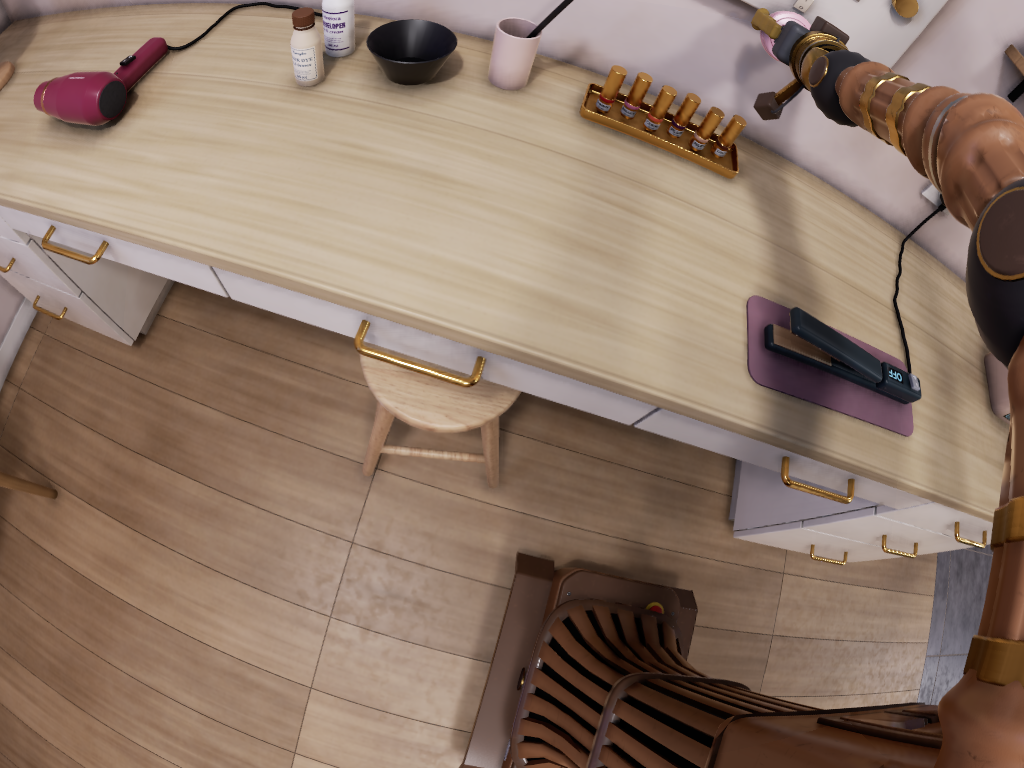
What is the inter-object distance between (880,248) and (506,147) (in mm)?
648

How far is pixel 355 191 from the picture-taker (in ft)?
1.630

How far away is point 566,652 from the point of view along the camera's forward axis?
85.3cm

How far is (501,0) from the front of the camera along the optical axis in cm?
57.1

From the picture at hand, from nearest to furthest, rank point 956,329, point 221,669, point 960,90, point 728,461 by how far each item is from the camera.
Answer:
1. point 960,90
2. point 956,329
3. point 221,669
4. point 728,461

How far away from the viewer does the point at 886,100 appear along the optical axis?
230 millimetres

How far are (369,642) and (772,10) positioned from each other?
1387 mm

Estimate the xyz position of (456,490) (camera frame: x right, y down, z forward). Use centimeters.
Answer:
(-13.4, 25.8, 117.9)

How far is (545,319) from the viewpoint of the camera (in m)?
0.485

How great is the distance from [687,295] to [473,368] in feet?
0.841

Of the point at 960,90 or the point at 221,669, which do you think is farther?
the point at 221,669

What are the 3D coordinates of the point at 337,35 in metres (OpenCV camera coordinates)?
(-0.239, -0.477, 0.534)

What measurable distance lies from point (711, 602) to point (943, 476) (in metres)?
0.809

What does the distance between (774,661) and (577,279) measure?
133.3cm

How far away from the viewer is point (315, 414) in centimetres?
117.3

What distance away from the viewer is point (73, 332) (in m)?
1.089

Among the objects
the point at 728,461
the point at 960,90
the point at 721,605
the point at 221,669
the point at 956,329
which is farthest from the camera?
the point at 728,461

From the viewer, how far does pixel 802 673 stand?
1.158 meters

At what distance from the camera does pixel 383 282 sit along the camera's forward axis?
466 mm

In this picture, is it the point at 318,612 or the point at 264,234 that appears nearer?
the point at 264,234

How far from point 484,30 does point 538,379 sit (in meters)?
0.543

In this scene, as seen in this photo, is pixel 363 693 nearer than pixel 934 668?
Yes

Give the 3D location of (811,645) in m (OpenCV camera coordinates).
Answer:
(0.927, 0.809, 1.193)
